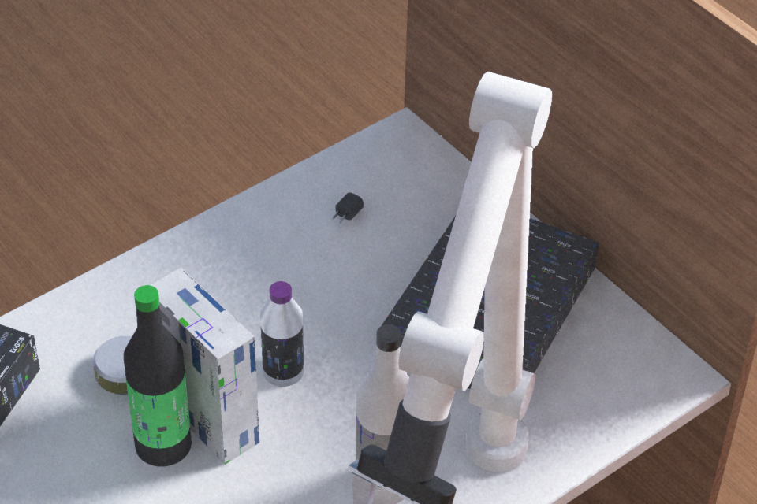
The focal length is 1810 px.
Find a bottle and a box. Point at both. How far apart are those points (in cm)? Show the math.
Bottle: at (281, 337), depth ≈ 244.3 cm
Box: at (213, 365), depth ≈ 228.7 cm
Gap across the image ≈ 8.3 cm
Depth gap = 244.3 − 228.7 = 15.6 cm
Straight-line distance = √(gap across the image² + depth gap²) = √(8.3² + 15.6²) = 17.7 cm
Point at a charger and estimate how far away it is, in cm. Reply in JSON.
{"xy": [348, 206], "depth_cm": 272.9}
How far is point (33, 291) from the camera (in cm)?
365.7
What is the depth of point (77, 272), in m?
3.696
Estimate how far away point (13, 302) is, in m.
3.635
